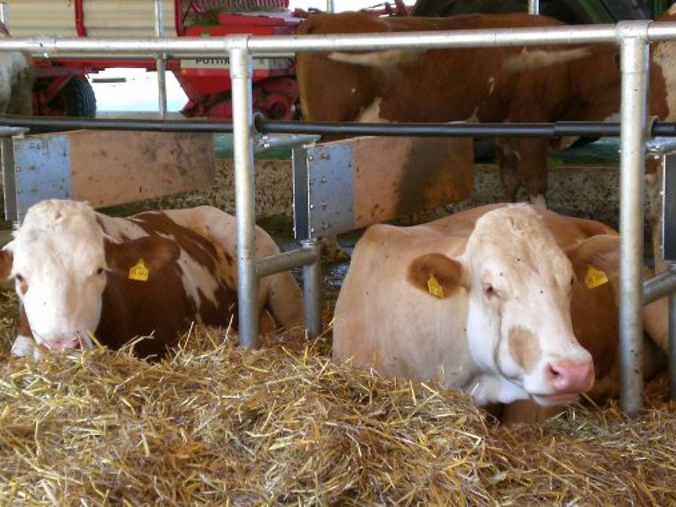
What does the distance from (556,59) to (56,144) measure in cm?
445

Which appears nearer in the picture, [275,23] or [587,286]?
[587,286]

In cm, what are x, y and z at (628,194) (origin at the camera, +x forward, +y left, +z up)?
(348, -77, 16)

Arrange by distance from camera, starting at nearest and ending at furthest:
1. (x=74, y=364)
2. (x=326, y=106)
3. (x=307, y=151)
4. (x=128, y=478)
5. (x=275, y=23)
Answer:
(x=128, y=478)
(x=74, y=364)
(x=307, y=151)
(x=326, y=106)
(x=275, y=23)

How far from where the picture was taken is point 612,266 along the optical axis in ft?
14.3

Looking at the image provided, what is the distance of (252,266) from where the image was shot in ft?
13.5

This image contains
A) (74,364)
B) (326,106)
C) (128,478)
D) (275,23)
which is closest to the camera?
(128,478)

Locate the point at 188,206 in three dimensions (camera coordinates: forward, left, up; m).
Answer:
(10.23, 1.17, 0.37)

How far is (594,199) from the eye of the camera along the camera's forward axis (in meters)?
9.20

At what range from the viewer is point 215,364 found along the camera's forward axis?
11.6 ft

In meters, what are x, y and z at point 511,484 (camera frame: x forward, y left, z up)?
(2.97, -0.39, -0.52)

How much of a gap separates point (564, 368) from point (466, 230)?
4.40 ft

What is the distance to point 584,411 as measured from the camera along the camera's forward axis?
3.60 metres

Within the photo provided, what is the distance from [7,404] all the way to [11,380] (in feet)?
0.47

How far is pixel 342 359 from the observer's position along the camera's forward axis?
4279 mm

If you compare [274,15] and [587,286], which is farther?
[274,15]

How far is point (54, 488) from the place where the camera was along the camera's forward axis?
280cm

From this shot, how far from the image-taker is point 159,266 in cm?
438

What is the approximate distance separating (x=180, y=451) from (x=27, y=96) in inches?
270

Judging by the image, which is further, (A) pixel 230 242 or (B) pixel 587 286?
(A) pixel 230 242

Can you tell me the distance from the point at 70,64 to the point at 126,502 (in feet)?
33.2

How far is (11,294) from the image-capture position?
5.84 m

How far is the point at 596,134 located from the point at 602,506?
1.17 metres
